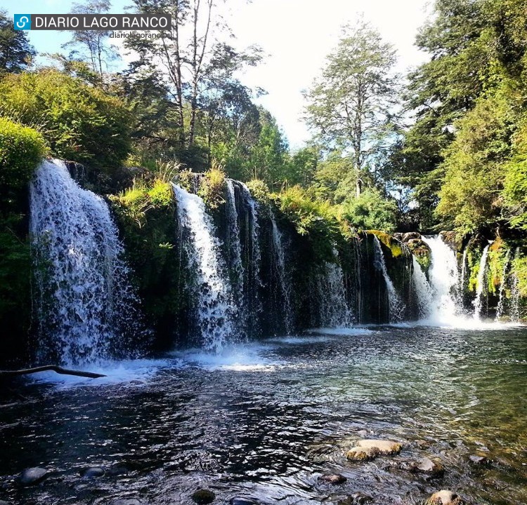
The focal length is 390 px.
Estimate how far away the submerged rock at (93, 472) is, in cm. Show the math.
Opposite edges: (81, 474), (104, 470)
Physical size ~ 22.0 cm
Size in pixels = sqrt((104 - 81)**2 + (474 - 470)**2) = 23 px
Depth = focal length * physical size / size in pixels = 390 * 22.0 / 23 = 373.0 cm
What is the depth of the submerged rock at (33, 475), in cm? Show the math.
Opposite edges: (19, 479), (47, 470)
Physical size ~ 27.1 cm
Size in pixels = sqrt((47 - 19)**2 + (479 - 470)**2) = 29 px
Depth = focal length * physical size / size in pixels = 390 * 27.1 / 29 = 364.4 cm
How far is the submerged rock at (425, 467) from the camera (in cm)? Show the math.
Opposite edges: (412, 463), (444, 470)
Physical size ~ 33.0 cm
Size in pixels = sqrt((444 - 412)**2 + (470 - 463)**2) = 33 px
Depth = focal length * physical size / size in pixels = 390 * 33.0 / 33 = 390.0 cm
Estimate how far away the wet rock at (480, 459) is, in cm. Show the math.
Opposite edges: (468, 458), (488, 461)
Physical size ~ 21.1 cm
Size in pixels = sqrt((488 - 468)**2 + (461 - 458)**2) = 20 px
Depth = focal length * physical size / size in pixels = 390 * 21.1 / 20 = 411.4 cm
